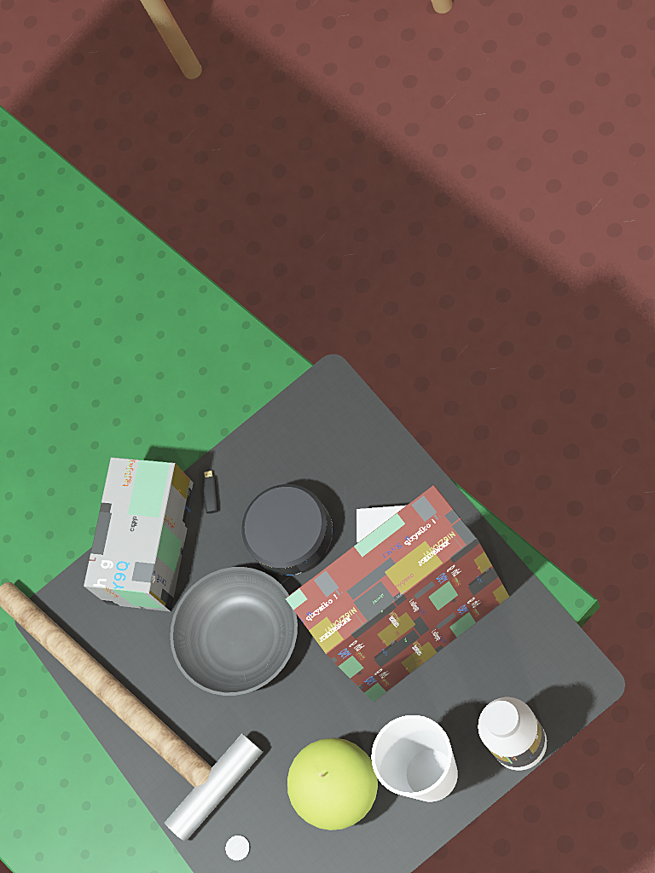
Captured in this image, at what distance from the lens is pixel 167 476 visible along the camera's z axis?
6.245ft

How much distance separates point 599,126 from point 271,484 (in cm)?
99.6

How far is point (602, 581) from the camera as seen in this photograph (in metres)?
2.495

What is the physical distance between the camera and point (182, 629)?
190.1cm

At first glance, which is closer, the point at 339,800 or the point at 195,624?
the point at 339,800

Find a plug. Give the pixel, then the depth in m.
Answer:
(210, 493), 1.956 m

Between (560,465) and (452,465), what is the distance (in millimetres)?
143

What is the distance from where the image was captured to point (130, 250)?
2082 millimetres

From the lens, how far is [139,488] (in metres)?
1.906

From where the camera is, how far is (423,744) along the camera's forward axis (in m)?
1.807

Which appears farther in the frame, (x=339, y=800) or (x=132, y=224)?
(x=132, y=224)

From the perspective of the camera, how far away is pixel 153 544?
6.177 feet

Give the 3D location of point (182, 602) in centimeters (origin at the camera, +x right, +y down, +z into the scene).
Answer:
(-14.0, 16.1, 190.2)

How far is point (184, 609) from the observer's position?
1.904m

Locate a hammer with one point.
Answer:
(139,718)

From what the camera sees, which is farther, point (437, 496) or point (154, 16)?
point (154, 16)

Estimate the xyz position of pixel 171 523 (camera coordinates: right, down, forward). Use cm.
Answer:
(-15.1, 8.5, 191.3)

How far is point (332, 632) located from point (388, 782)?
160mm

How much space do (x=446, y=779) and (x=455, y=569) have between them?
19.0 cm
